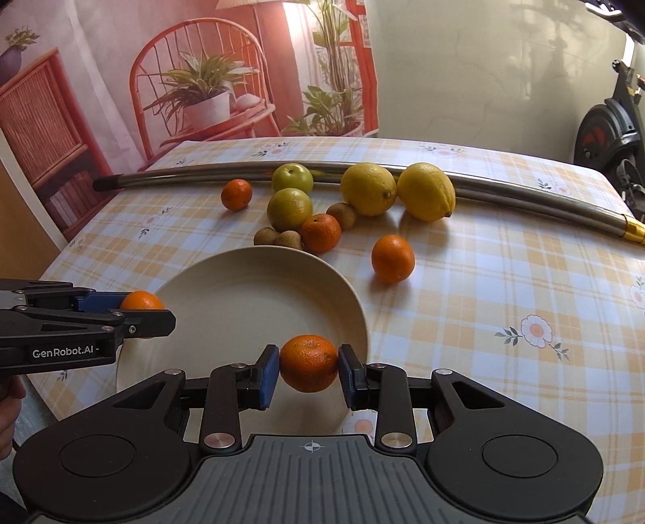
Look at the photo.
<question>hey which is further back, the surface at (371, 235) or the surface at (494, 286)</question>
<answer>The surface at (371, 235)</answer>
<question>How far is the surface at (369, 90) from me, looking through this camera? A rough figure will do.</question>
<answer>40 inches</answer>
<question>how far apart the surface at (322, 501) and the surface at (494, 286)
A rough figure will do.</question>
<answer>10 inches</answer>
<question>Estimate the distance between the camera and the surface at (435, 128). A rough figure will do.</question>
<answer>47 inches</answer>
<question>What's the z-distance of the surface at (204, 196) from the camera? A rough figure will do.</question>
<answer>16 inches</answer>
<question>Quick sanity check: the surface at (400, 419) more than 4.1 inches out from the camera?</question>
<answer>No</answer>
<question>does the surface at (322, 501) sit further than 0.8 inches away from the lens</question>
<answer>Yes</answer>
